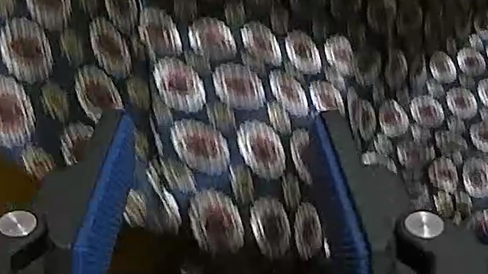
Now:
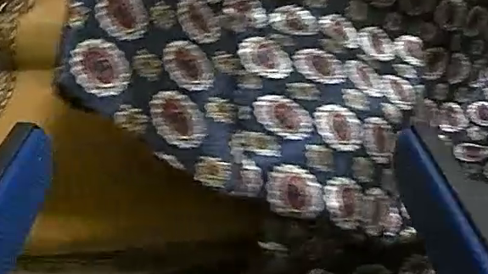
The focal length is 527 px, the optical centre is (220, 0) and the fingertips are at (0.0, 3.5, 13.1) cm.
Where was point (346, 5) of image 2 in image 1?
[268, 15]
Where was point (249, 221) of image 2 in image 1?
[176, 251]
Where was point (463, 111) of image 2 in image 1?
[404, 112]
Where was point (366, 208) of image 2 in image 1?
[296, 229]
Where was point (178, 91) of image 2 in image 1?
[90, 128]
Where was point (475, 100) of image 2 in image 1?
[417, 99]
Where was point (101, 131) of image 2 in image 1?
[23, 170]
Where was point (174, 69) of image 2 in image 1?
[87, 104]
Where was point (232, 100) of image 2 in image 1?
[147, 130]
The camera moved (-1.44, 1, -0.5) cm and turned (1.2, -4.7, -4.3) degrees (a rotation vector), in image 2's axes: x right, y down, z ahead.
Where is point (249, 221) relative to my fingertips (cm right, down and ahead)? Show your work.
Match in image 1: (176, 251)
Lens distortion: too large to triangulate
Depth by eye: about 13.8 cm
Right of the camera: about 0.8 cm
Down from the camera: about 6.2 cm
From the fingertips = (right, down, depth) - fingertips = (0.8, 6.2, 13.8) - (0.0, 3.5, 13.1) = (0.8, 2.7, 0.7) cm
Between the fingers? no
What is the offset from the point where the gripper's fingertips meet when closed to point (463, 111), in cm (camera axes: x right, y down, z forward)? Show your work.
Match in image 1: (404, 112)
Lens distortion: too large to triangulate
Depth by eye: about 20.9 cm
Right of the camera: about 10.6 cm
Down from the camera: about 4.9 cm
From the fingertips = (right, down, depth) - fingertips = (10.6, 4.9, 20.9) - (0.0, 3.5, 13.1) = (10.6, 1.4, 7.8) cm
Between the fingers? no
